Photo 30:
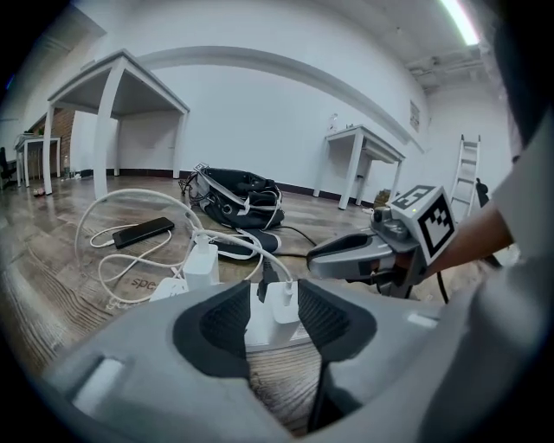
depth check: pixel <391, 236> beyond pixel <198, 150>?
No
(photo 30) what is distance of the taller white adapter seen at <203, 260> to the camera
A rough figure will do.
Approximately 5 in
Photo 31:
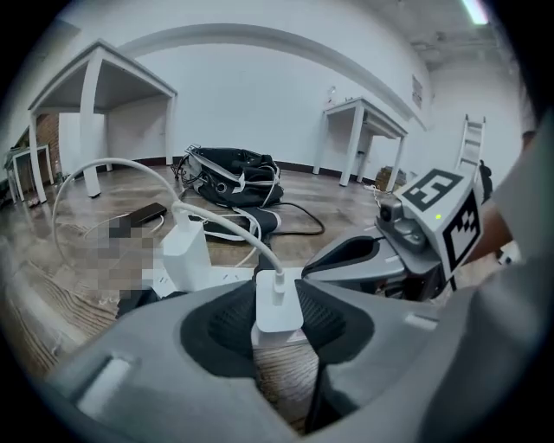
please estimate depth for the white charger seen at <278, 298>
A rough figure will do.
Approximately 3 in
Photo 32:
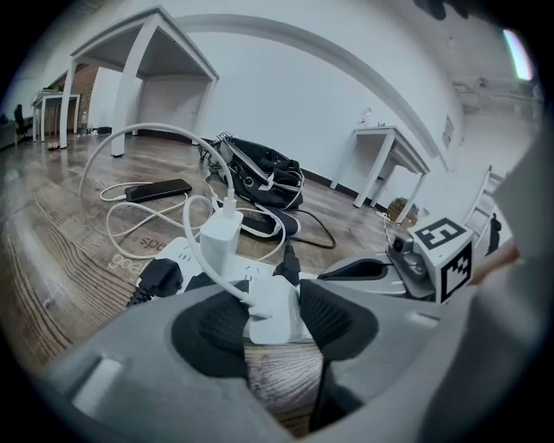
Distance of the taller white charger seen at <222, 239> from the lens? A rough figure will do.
Approximately 4 in
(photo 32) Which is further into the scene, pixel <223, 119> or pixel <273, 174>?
Pixel <223, 119>
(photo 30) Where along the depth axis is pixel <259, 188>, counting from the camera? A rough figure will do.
Approximately 24 in
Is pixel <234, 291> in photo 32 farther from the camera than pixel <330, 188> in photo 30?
No
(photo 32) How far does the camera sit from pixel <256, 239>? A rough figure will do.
Approximately 10 in
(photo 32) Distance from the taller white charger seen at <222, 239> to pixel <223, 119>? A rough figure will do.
Approximately 60 in
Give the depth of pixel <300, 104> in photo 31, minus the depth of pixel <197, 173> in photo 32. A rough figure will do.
26 in
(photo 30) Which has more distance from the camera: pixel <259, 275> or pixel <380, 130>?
Pixel <380, 130>
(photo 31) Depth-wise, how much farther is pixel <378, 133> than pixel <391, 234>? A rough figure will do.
Approximately 39 in
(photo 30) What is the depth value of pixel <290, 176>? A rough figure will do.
Approximately 59 in
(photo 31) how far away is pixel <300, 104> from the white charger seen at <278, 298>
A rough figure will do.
Approximately 66 in
